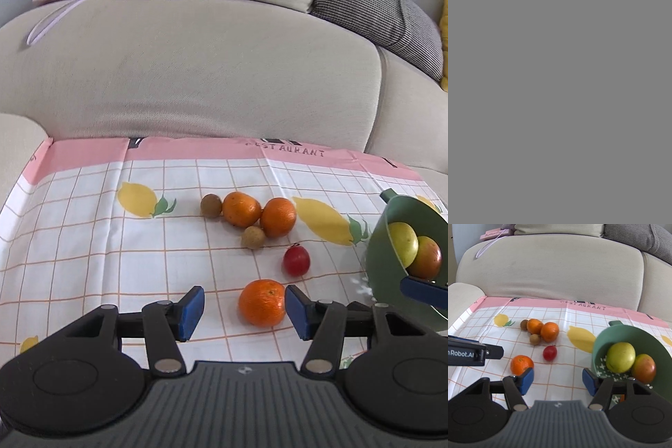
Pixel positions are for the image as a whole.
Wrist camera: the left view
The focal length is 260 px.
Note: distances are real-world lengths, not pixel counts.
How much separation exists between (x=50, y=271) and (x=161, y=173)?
0.206 m

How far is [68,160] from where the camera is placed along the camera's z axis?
379 millimetres

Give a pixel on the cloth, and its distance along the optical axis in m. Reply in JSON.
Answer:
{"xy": [71, 241], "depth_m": 0.272}

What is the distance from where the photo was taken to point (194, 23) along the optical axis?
37.1cm

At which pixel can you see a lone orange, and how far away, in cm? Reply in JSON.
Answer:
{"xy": [262, 302], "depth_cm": 22.1}

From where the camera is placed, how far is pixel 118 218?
0.972 feet

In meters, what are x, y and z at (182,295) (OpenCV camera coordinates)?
(-0.043, 0.072, 0.250)

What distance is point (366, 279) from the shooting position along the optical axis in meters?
0.292

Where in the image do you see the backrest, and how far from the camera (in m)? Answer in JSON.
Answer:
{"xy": [174, 69], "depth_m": 0.410}

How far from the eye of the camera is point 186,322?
10.3 cm

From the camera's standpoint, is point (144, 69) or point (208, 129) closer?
point (144, 69)

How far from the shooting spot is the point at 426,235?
312 mm

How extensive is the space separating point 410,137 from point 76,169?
817 millimetres

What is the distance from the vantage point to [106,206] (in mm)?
307

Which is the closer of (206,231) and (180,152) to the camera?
(206,231)

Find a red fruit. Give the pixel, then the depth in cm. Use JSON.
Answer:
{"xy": [297, 261], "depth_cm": 27.1}

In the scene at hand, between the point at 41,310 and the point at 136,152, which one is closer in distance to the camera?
the point at 41,310

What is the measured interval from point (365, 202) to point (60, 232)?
0.471m

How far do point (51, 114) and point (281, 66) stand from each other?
18.67 inches

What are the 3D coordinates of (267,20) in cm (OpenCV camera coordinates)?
(7.6, -41.0, 39.1)

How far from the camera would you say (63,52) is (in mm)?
336
